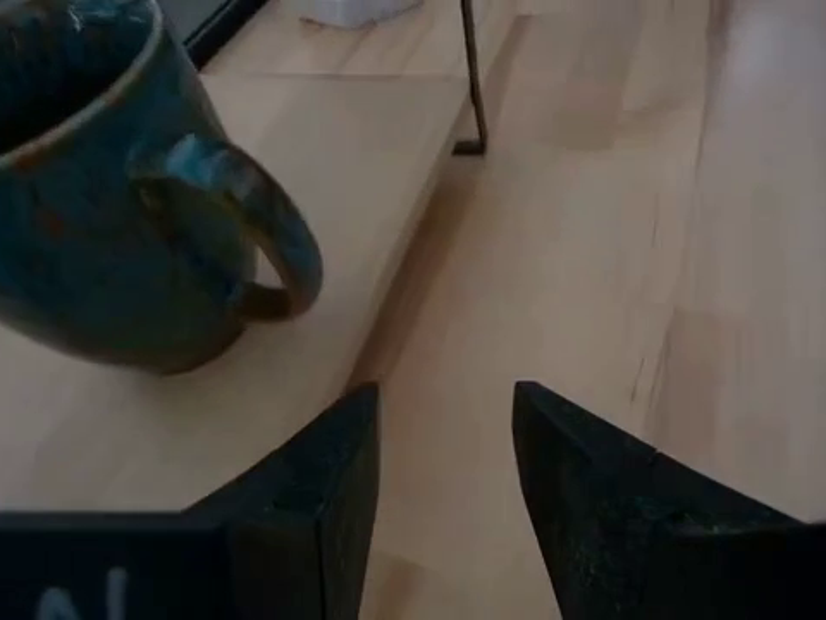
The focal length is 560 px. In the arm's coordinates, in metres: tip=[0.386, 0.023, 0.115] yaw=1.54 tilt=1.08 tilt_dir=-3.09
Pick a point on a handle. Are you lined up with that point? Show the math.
Handle: pixel (207, 164)
Where the gripper would land if lowered straight down: (487, 588)
Offset right in the picture ~ -0.053 m
Offset up in the picture ~ 0.053 m
Picture right, in the arm's axes = (cos(yaw), sin(yaw)) = (cos(1.54), sin(1.54)) = (0.031, 1.000)
Picture up, in the arm's axes = (-sin(yaw), cos(yaw)) = (-1.000, 0.031)
Move = offset right * picture right + offset up * picture up = -0.053 * (0.031, 1.000) + 0.053 * (-1.000, 0.031) = (-0.055, -0.051) m
Goal = tip + move = (0.386, 0.023) + (-0.055, -0.051) = (0.331, -0.028) m
Length of the move = sqrt((-0.055)**2 + (-0.051)**2) = 0.075 m
Lined up (within 0.02 m)? 0.075 >= 0.02, so no
